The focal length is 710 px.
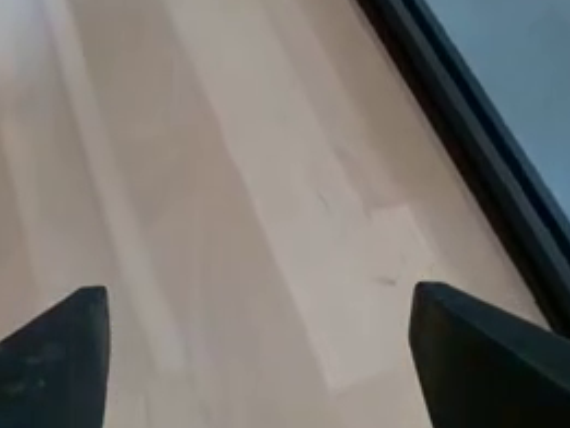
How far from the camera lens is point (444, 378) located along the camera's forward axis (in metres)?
0.10

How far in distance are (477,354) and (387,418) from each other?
192 mm

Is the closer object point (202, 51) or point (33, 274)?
point (33, 274)

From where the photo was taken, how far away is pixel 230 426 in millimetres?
256

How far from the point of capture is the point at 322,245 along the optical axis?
0.30m

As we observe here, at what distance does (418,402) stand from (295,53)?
0.17 meters

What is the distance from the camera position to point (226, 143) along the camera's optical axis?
31.8cm

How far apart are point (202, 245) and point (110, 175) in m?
0.05

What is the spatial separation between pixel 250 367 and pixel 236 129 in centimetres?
11.0

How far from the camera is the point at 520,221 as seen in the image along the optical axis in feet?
1.04

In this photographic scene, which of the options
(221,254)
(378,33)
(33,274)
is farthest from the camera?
(378,33)

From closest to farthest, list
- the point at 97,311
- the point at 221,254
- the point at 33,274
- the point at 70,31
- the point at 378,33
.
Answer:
the point at 97,311, the point at 33,274, the point at 221,254, the point at 70,31, the point at 378,33

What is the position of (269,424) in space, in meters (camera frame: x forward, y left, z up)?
(0.260, 0.006, -0.076)

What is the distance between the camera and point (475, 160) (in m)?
0.33

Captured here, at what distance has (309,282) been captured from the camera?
29.3 cm

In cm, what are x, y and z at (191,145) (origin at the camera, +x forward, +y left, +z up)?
(31.3, 4.2, 3.0)

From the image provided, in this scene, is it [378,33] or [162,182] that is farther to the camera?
[378,33]

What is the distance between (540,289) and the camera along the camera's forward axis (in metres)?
0.31

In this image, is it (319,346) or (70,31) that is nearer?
(319,346)

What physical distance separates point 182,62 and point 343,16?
9.2 cm

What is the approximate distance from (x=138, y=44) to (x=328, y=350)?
16.8 cm

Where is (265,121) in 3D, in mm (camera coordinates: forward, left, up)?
(329, 10, 43)

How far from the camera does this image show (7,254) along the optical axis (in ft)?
0.88
